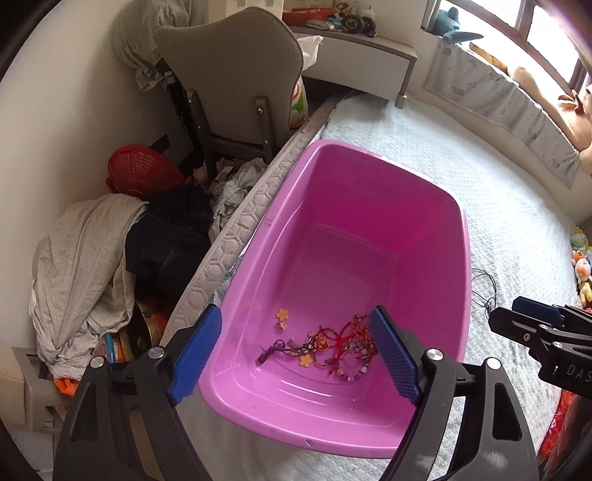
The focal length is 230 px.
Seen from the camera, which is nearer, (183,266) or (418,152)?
(183,266)

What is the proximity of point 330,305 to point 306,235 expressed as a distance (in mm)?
137

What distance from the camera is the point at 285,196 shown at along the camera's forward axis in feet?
0.785

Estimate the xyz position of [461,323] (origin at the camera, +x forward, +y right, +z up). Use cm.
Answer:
(19.2, 18.3, -8.4)

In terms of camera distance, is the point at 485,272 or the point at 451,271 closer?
the point at 451,271

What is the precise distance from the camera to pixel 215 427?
0.258 meters

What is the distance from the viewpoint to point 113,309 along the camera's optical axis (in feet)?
1.695

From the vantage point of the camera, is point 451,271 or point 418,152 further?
point 418,152

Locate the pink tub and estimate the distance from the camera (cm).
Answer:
(426, 192), 29.8 cm

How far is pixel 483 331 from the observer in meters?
0.359

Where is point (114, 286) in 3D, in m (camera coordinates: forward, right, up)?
(0.502, -0.536, -0.116)

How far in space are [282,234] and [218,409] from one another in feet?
0.658

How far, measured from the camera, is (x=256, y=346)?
0.326m

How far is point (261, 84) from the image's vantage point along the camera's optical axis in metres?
0.466

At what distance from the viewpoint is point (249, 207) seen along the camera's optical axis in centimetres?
47.6

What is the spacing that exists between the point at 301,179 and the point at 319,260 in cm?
18.3

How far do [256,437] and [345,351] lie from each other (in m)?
0.209

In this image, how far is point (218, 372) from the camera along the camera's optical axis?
0.558ft
